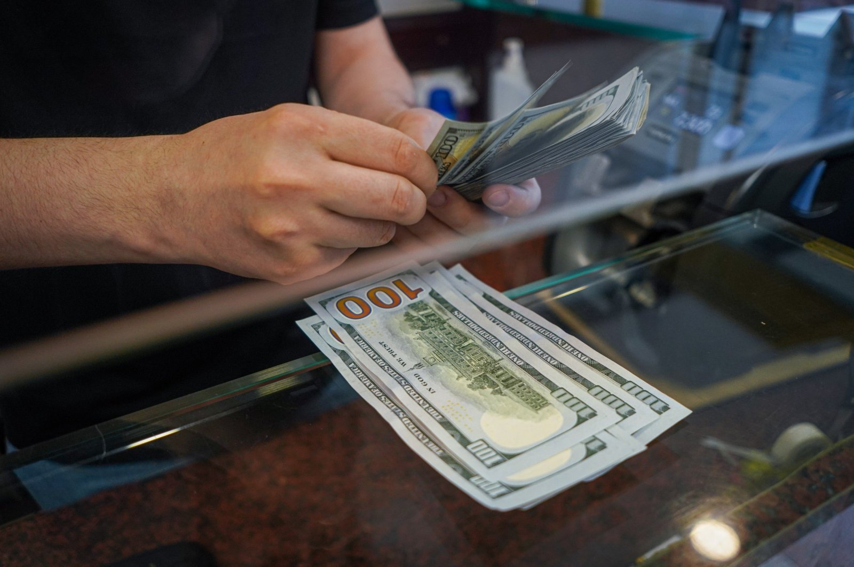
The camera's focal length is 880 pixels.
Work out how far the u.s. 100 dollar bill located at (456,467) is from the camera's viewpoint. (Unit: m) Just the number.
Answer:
0.354
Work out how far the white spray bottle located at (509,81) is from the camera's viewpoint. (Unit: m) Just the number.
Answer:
1.138
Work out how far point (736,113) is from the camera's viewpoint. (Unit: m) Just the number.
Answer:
0.640
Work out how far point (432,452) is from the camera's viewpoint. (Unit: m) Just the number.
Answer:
0.361
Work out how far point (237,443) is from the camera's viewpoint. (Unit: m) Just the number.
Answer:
0.382
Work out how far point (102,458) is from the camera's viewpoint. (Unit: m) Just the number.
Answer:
0.375
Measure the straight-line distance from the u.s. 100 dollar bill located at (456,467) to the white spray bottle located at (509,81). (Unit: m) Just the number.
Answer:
0.858
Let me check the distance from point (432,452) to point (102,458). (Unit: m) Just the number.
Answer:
0.142
